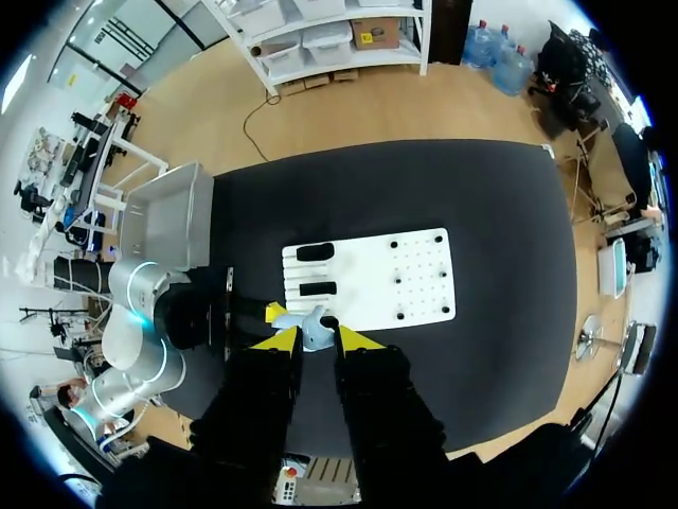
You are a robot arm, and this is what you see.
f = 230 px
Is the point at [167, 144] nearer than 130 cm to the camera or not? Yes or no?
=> no
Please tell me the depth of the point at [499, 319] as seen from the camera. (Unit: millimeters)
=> About 307 mm from the camera.
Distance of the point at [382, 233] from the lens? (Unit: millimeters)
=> Maybe 381 mm.
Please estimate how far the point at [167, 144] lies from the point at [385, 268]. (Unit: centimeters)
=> approx 244.9 cm
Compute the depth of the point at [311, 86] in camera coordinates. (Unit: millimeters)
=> It's 1341 mm away.
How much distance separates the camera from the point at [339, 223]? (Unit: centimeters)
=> 40.1 cm, roughly.
